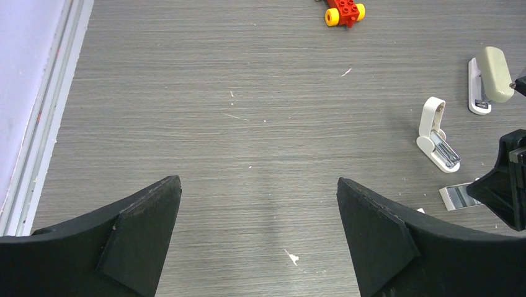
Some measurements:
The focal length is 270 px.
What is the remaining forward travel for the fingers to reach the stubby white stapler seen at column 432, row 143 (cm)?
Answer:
Counting only the direction the gripper points, the stubby white stapler seen at column 432, row 143 is ahead of the jaw tips by 15.6 cm.
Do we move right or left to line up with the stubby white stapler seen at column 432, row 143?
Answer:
In this image, the stubby white stapler seen at column 432, row 143 sits on the gripper's right.
